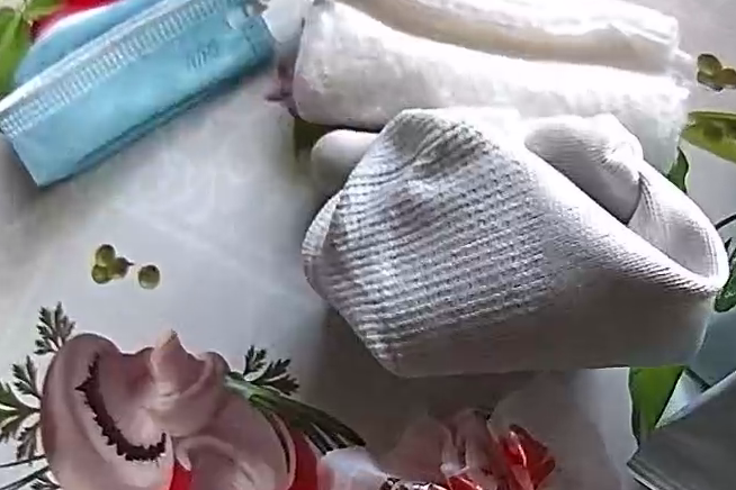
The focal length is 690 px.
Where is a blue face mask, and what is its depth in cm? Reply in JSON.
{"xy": [113, 72], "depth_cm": 17.8}
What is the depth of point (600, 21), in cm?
15.3
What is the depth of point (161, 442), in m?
0.187
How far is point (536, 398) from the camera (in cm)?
15.3
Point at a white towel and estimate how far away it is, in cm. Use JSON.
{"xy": [482, 244], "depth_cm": 13.1}
